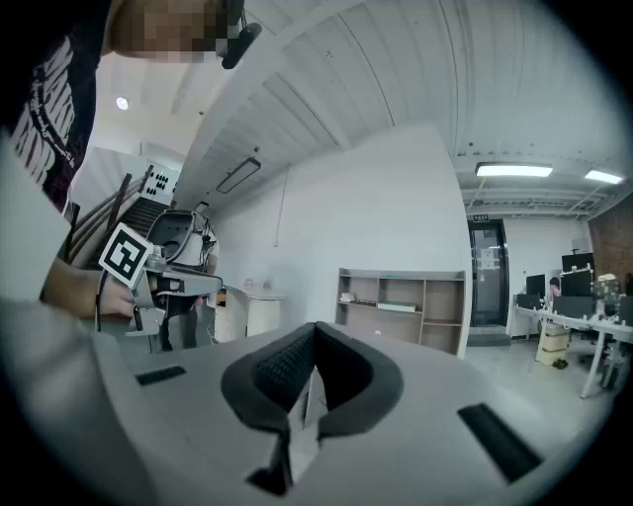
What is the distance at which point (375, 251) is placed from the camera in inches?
44.94

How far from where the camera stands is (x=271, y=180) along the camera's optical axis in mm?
2310

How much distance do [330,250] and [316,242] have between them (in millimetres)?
187

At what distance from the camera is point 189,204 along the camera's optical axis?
11.080ft

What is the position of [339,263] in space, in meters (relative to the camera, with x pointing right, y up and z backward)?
(0.201, -0.103, -1.304)

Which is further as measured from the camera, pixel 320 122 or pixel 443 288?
pixel 320 122

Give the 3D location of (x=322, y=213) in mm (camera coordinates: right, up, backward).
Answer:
(62, 395, -1524)

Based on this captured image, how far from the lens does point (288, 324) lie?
1503mm

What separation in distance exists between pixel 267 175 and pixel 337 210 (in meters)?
1.724

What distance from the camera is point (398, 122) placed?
116.8cm

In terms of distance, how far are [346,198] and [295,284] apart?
1.027 metres

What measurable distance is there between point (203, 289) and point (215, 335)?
186.2 centimetres

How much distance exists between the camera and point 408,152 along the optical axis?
1.090 m

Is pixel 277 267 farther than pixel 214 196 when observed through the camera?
No

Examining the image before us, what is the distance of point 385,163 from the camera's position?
121.4cm

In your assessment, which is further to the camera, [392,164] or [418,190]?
[392,164]

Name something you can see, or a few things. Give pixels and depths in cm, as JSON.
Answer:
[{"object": "thin light book", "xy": [397, 307], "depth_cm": 83.1}]

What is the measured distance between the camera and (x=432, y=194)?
94.1 centimetres
